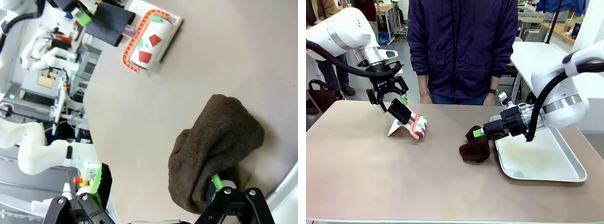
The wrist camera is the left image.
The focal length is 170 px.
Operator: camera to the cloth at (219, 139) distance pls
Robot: About 0.133 m
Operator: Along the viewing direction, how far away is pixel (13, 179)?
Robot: About 2.381 m
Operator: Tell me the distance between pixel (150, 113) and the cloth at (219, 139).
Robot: About 0.209 m
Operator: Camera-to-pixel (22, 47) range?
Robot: About 3.798 m
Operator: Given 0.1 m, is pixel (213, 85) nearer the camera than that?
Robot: No
